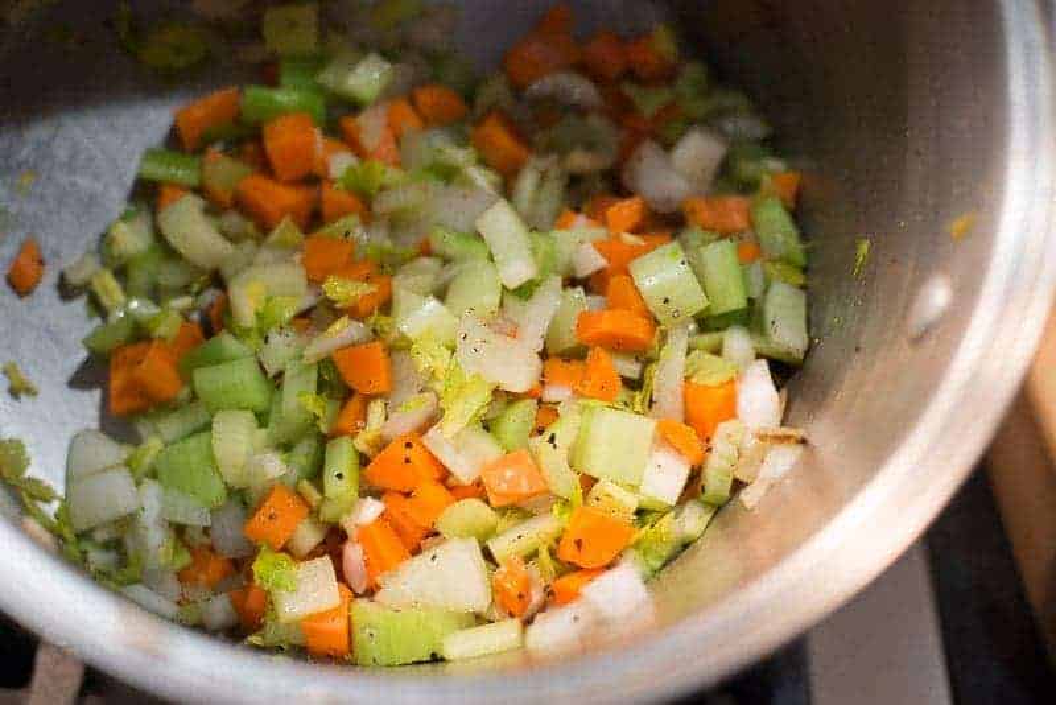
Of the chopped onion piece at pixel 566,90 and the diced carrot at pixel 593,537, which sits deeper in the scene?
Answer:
chopped onion piece
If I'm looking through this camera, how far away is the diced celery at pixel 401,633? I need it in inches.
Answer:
10
